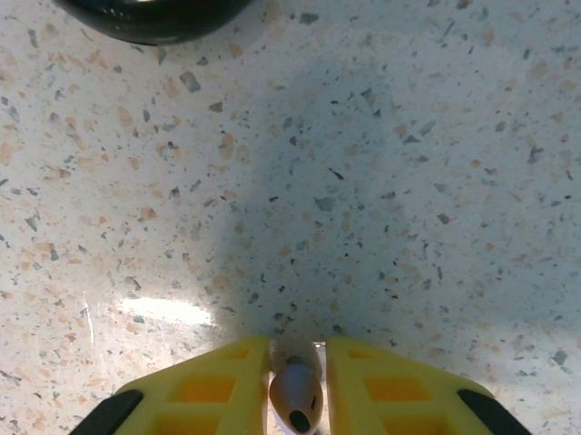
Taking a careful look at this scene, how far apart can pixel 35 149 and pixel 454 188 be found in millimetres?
98

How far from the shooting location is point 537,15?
0.229 feet

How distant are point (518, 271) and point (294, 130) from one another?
2.46 inches

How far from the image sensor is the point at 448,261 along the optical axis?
0.084 meters

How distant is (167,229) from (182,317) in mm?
24

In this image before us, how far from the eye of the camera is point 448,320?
88 mm

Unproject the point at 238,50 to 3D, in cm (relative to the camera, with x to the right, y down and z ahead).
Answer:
(-1.1, -3.6, 7.5)

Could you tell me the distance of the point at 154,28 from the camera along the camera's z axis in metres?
0.062

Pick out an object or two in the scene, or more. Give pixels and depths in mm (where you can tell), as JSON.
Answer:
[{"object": "pale lavender earbud", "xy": [297, 394], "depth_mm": 88}, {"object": "black case", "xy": [150, 14]}]

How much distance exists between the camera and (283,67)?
0.075 m

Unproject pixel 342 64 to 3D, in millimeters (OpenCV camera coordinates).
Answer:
(11, -33, 74)

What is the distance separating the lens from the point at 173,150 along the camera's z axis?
0.268ft

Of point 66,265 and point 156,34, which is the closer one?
point 156,34

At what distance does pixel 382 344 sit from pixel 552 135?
0.062 m

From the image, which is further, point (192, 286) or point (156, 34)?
point (192, 286)

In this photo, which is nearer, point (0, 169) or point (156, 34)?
point (156, 34)

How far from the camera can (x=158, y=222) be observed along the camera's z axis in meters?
0.086

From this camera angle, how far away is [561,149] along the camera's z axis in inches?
3.00
